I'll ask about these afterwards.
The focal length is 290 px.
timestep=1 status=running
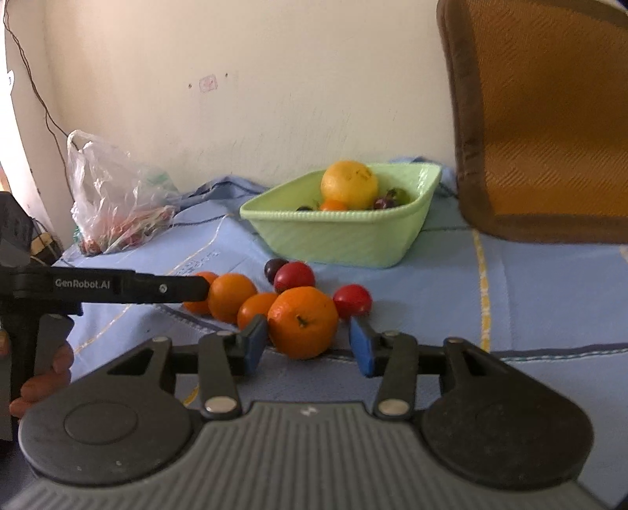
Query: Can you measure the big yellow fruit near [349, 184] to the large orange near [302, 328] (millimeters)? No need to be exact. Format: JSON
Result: {"answer_mm": 211}
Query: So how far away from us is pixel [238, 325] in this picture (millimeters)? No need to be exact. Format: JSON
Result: {"answer_mm": 207}
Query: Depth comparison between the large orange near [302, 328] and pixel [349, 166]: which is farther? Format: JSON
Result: {"answer": "pixel [349, 166]"}
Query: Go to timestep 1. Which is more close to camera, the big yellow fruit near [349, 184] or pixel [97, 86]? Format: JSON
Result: {"answer": "big yellow fruit near [349, 184]"}
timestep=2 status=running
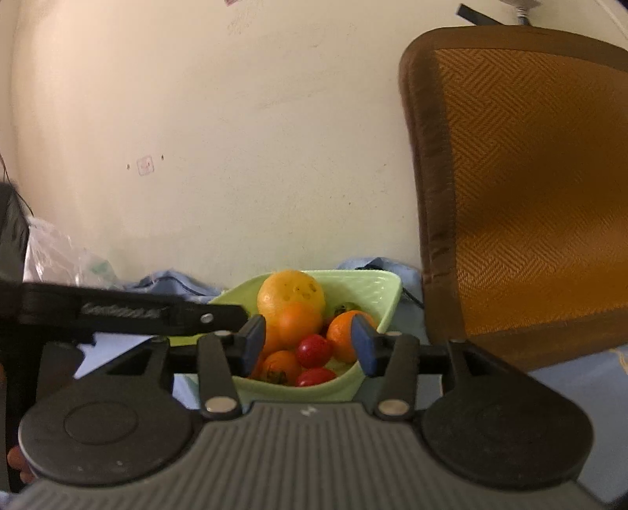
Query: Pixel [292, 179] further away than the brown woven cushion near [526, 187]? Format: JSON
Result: {"answer": true}
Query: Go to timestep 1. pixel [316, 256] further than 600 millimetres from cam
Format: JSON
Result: {"answer": false}
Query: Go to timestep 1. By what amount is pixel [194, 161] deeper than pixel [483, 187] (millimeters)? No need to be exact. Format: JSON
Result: {"answer_mm": 190}
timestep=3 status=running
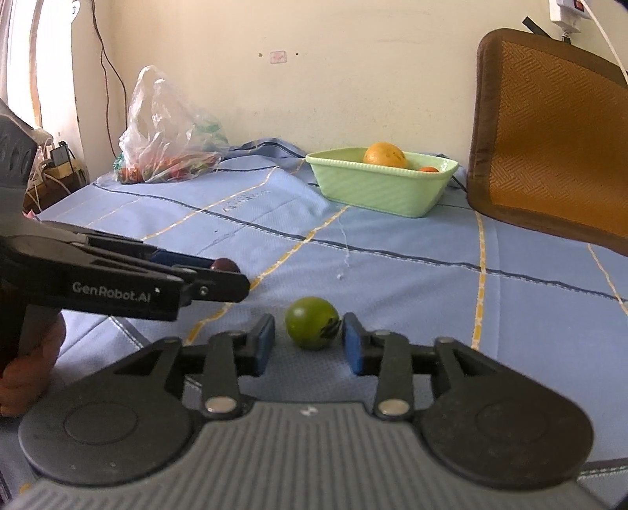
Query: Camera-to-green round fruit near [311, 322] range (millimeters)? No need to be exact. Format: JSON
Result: {"answer_mm": 133}
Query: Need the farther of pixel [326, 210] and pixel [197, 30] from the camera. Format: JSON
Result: {"answer": "pixel [197, 30]"}
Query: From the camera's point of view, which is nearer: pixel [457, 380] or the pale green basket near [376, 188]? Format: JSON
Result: {"answer": "pixel [457, 380]"}
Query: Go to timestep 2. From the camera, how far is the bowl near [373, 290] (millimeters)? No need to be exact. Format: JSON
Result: {"answer_mm": 275}
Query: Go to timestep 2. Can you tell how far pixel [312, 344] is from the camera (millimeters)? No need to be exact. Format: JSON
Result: {"answer_mm": 213}
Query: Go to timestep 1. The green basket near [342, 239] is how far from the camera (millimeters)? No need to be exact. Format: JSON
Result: {"answer_mm": 225}
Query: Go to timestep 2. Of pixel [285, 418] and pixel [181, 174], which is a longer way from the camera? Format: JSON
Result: {"answer": "pixel [181, 174]"}
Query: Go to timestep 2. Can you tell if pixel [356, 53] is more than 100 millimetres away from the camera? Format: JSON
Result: {"answer": true}
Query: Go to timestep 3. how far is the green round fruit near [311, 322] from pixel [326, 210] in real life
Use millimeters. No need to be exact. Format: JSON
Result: {"answer_mm": 213}
